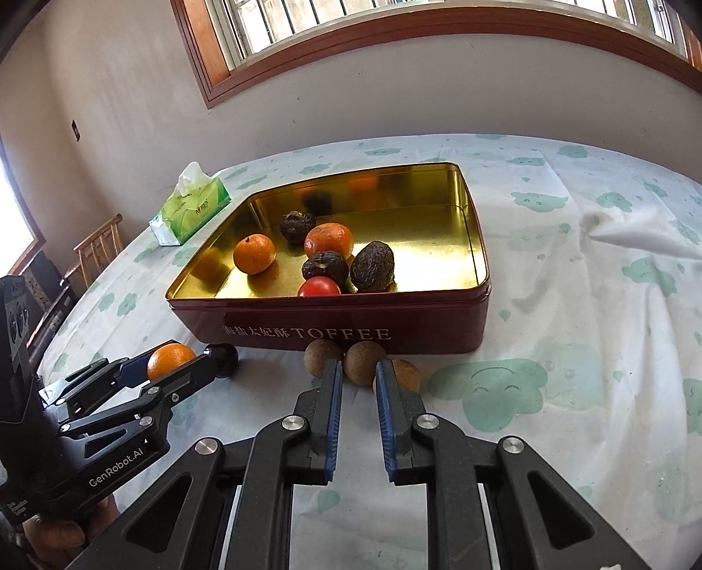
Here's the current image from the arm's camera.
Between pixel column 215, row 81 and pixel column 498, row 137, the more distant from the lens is pixel column 215, row 81.
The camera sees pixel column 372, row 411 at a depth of 144 mm.
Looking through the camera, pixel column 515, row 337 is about 151 mm away.
